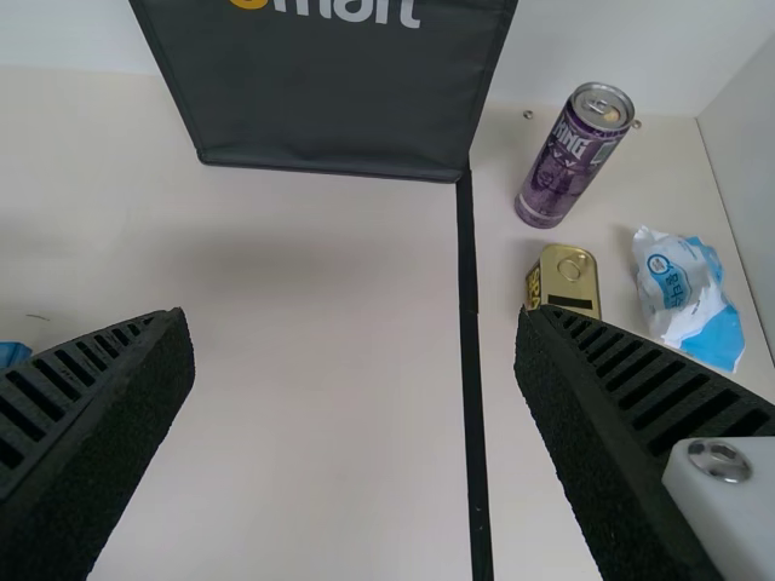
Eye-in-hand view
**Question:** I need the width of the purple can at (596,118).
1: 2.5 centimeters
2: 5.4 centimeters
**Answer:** 2

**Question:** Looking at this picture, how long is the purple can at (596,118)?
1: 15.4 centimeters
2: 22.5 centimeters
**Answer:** 1

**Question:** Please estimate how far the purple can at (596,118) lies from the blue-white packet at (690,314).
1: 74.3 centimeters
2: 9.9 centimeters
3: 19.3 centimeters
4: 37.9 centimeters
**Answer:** 3

